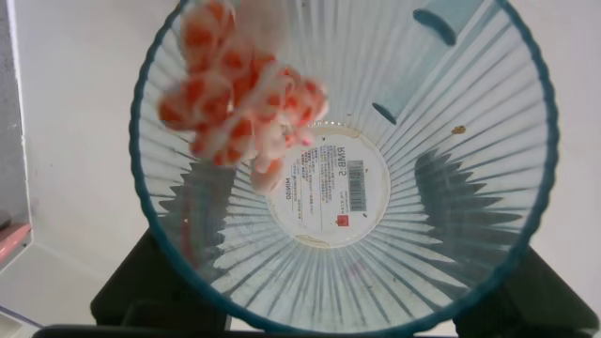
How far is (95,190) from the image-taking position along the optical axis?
1.658ft

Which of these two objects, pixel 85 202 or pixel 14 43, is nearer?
pixel 14 43

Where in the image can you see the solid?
[238,112]

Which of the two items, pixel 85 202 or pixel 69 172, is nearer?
pixel 69 172

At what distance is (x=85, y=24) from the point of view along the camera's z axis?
24.8cm

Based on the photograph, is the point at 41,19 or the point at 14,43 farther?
the point at 14,43

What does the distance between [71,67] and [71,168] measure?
0.24m

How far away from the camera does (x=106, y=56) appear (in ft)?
0.88

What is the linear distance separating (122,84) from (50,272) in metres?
0.74

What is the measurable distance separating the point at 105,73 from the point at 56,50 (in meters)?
0.05

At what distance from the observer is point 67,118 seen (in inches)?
14.47

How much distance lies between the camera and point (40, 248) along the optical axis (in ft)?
2.52

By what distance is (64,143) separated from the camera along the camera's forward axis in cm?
41.5

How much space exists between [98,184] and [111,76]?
0.27m

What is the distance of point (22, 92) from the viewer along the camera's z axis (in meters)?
0.35

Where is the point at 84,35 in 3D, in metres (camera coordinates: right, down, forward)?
(-0.181, -0.117, 0.257)

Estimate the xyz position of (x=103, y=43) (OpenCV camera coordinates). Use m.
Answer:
(-0.166, -0.110, 0.258)

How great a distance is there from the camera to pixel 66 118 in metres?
0.37
